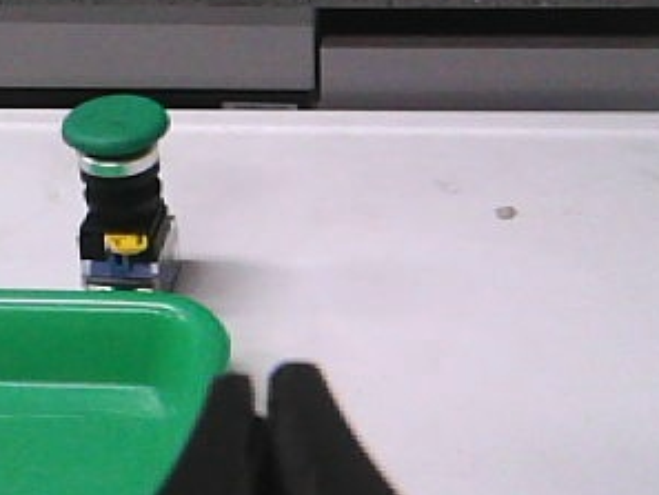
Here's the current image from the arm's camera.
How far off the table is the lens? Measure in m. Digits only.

0.258

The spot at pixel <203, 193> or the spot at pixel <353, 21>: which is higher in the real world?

spot at pixel <353, 21>

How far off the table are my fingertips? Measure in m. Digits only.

0.172

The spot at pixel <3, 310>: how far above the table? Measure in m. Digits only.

0.025

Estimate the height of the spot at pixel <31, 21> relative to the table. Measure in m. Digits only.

0.044

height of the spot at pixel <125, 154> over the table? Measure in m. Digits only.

0.069

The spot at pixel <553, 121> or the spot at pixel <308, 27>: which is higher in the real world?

spot at pixel <308, 27>

